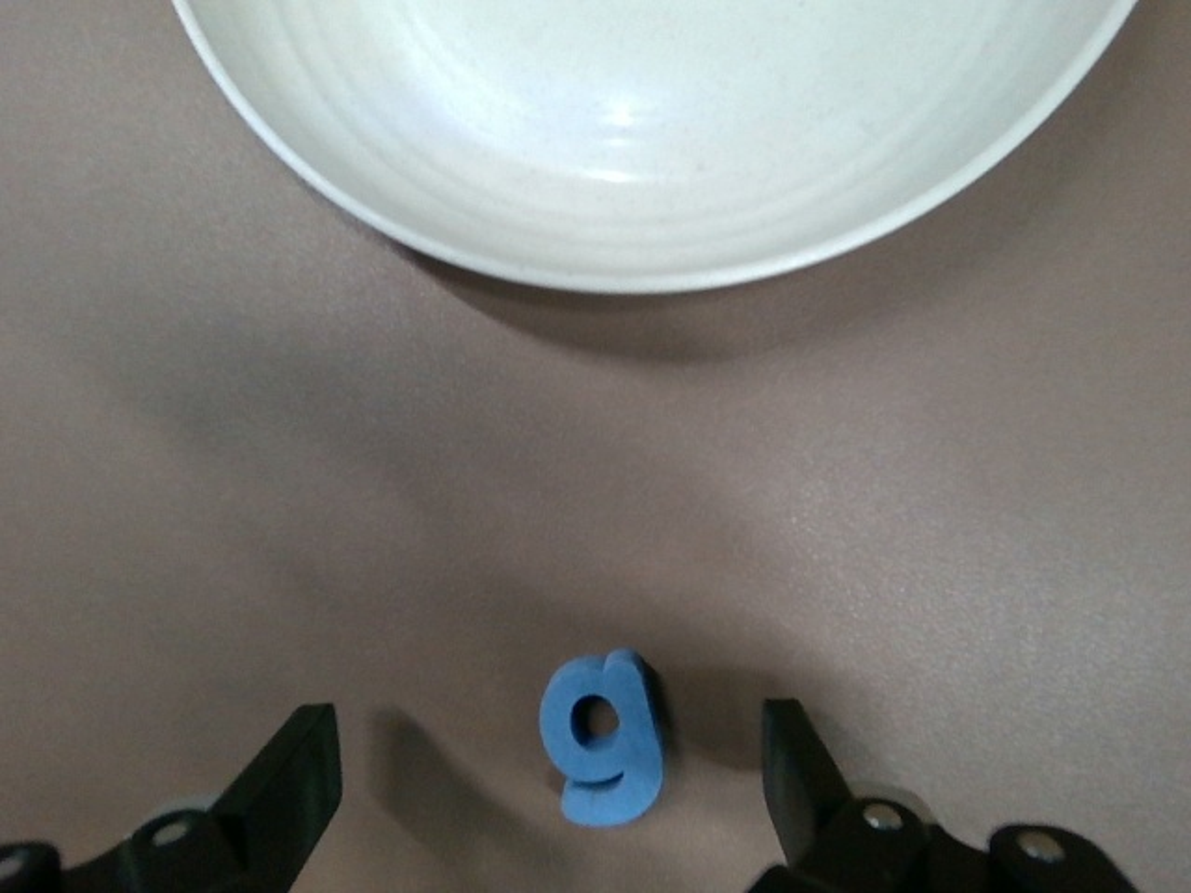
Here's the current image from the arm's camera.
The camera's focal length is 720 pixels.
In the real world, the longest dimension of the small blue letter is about 3 centimeters.
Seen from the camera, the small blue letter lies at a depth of 15 centimeters.
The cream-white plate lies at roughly 15 centimeters from the camera.
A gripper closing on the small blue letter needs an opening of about 2 centimeters.
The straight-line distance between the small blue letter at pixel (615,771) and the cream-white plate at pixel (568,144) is 13 centimeters.
